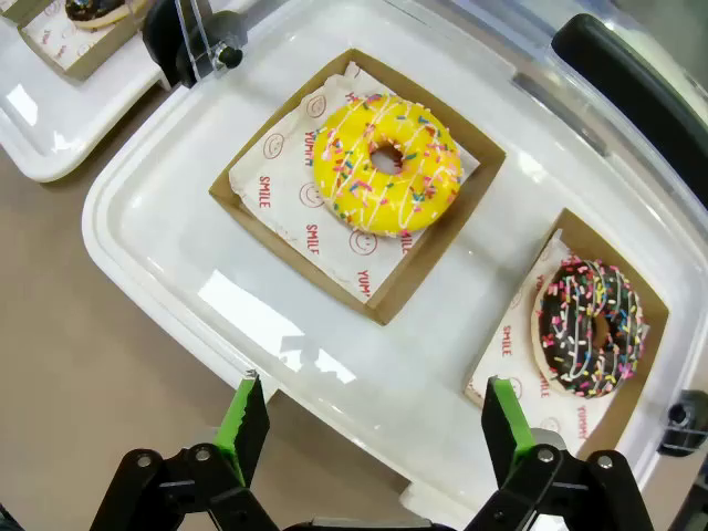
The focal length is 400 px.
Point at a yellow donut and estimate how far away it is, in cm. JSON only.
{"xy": [377, 201], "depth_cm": 22.6}
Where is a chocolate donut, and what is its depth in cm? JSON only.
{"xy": [586, 295], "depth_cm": 22.7}
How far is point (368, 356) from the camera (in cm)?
24.3
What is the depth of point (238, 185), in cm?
23.9
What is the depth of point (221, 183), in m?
0.224
